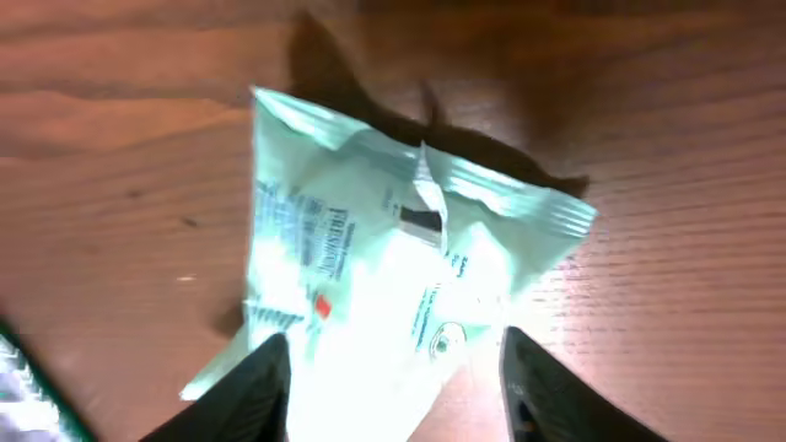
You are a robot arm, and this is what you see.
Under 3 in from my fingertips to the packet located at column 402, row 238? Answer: yes
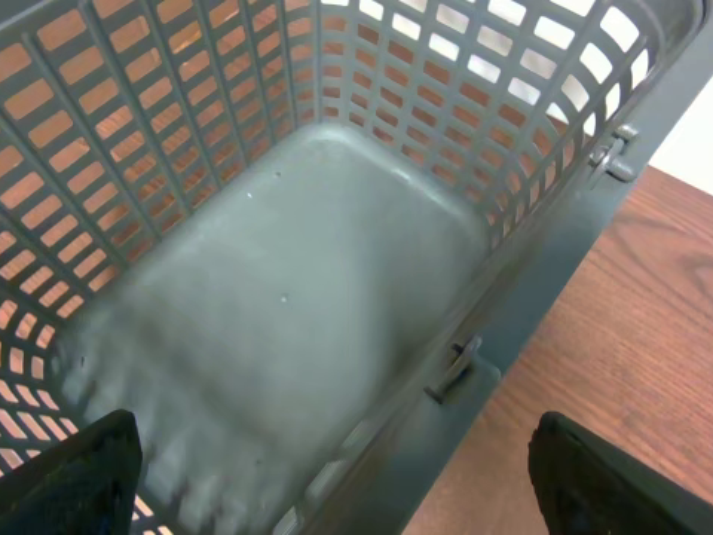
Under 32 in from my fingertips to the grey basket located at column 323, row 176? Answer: yes
